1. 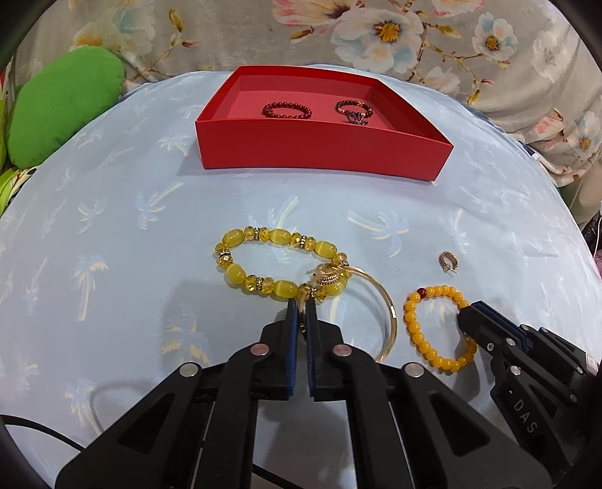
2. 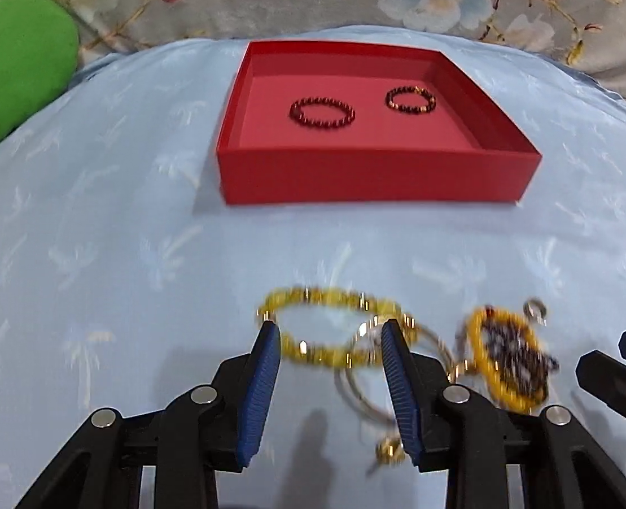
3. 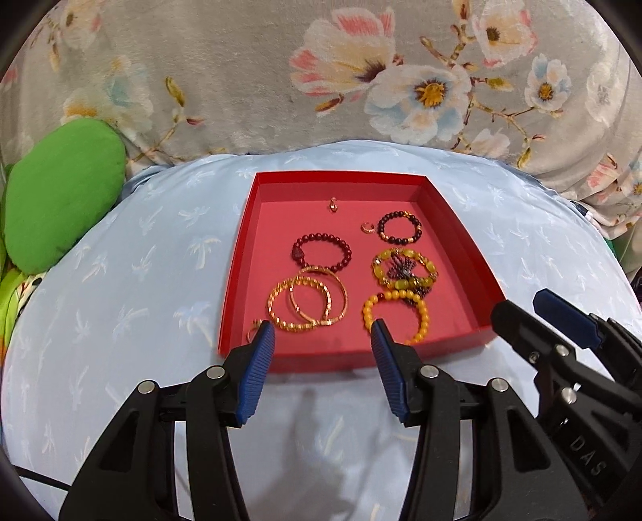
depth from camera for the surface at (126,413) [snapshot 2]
~14.9 cm
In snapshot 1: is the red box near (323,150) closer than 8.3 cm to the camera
no
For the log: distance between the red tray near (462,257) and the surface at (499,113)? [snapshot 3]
~41.0 cm
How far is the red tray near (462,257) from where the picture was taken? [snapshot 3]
~24.9 cm
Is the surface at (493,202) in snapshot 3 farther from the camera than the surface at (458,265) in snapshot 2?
yes
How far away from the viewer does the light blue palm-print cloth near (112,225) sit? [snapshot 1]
~14.4 cm
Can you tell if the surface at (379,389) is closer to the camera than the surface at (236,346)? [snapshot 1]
yes
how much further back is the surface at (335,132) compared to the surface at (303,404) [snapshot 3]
~27.8 cm
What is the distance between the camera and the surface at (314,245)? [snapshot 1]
~15.1 cm
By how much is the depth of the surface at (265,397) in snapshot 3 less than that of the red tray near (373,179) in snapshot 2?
6.0 cm
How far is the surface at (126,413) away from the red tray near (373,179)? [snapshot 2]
~20.8 cm
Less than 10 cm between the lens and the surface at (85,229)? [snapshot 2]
no
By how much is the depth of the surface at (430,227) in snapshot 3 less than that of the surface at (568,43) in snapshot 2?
14.8 cm
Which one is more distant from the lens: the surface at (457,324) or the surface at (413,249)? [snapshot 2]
the surface at (413,249)
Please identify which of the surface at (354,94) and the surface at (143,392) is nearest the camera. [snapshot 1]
the surface at (143,392)
